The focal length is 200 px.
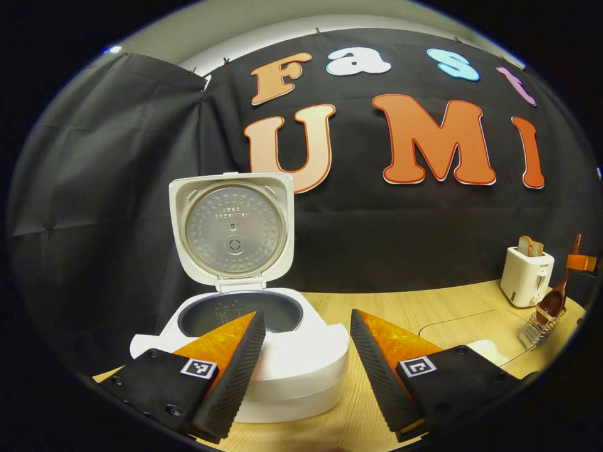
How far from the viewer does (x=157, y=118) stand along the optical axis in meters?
0.55

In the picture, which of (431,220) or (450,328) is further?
(431,220)

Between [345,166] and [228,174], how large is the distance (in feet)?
1.06

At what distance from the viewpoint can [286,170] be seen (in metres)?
0.60

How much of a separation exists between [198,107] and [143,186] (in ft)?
1.92

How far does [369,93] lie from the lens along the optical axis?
45.3cm

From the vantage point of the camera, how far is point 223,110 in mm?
711

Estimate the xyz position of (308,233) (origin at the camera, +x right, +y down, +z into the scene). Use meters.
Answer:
(0.022, 0.025, 0.602)

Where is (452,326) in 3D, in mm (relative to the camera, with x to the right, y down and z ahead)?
(380, 284, 337)

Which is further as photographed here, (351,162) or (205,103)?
(205,103)

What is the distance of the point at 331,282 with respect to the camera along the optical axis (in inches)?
24.88

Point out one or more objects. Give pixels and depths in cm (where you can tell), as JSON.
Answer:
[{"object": "grey inner pot", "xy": [242, 311]}, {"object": "wire chopstick holder", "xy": [539, 330]}, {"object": "rice cooker", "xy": [302, 360]}, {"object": "wooden table", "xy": [405, 307], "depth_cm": 48.8}, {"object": "clear glass container", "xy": [481, 333]}, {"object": "white toaster", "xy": [526, 275]}]

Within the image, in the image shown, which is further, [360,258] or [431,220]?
[360,258]

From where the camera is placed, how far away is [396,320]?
44.0 cm

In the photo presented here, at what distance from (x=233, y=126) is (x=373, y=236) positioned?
0.71m

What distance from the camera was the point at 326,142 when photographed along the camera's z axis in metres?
0.52

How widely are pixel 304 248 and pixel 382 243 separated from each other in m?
0.24

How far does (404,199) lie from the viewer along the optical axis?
486 mm
